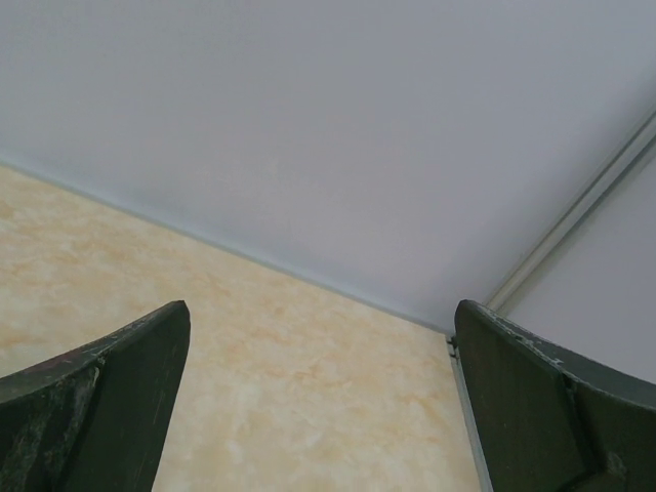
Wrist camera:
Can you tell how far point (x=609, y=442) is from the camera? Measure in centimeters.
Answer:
6.7 cm
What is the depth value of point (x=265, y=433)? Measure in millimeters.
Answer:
458 mm
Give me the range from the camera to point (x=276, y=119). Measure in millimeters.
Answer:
576 mm
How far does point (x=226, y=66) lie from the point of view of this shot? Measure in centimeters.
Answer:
54.2 cm
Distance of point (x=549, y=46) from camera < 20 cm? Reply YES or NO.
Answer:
NO
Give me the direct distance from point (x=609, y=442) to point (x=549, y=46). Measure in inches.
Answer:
22.3 in
